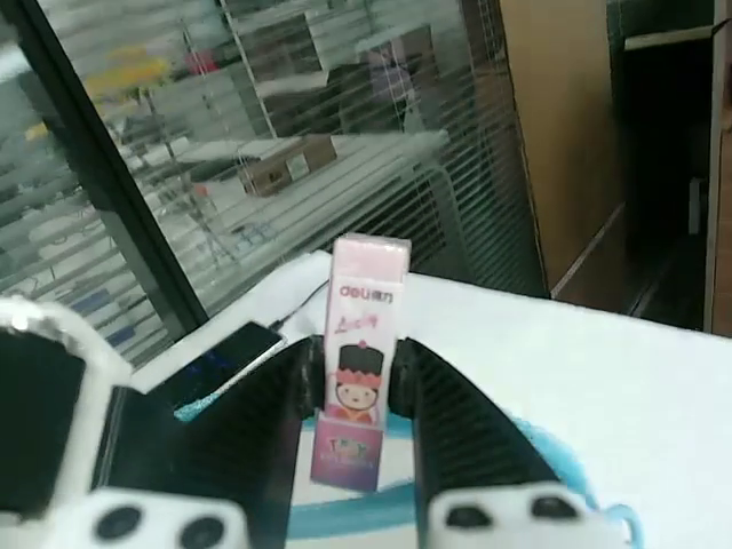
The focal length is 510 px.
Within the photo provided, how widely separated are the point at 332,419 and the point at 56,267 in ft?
1.863

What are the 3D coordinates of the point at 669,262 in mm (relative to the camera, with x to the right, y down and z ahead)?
(795, -34, 1410)

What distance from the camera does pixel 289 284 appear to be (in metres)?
0.663

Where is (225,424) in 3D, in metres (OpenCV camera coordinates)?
(-0.029, 0.029, 0.100)

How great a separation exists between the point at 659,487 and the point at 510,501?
0.288 metres

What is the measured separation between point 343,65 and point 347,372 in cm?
76.7

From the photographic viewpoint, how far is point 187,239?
668 millimetres

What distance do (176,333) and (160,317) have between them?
0.095 ft

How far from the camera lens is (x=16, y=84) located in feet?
1.724

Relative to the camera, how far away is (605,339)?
1.380 feet

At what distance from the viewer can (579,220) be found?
113.9 centimetres

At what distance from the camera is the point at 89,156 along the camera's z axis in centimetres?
57.9

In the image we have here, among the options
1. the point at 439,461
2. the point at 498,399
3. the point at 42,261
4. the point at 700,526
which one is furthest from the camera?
the point at 42,261

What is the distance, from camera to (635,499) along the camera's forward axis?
30.6 cm

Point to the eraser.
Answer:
[366, 286]

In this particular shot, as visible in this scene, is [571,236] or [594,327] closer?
[594,327]

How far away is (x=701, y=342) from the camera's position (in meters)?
0.390

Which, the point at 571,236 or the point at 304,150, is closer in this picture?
the point at 304,150
